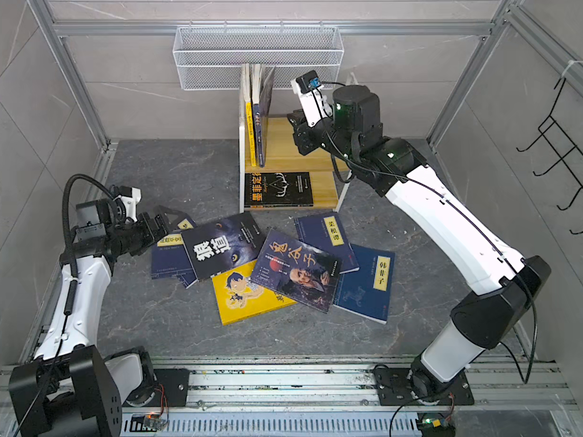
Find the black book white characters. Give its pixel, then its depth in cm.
(213, 249), 92.7 cm
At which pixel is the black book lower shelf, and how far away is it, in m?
(280, 189), 1.038 m
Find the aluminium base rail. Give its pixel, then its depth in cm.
(303, 396), 74.0 cm
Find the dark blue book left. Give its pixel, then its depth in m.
(170, 257), 0.932 m
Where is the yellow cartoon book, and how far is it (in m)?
(239, 299), 0.861 m
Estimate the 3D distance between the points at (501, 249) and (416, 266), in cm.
52.5
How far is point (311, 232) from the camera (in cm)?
99.2
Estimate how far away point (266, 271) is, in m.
0.89
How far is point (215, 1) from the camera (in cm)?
89.7
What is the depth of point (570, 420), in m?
0.72
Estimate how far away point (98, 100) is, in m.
1.14
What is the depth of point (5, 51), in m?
0.79
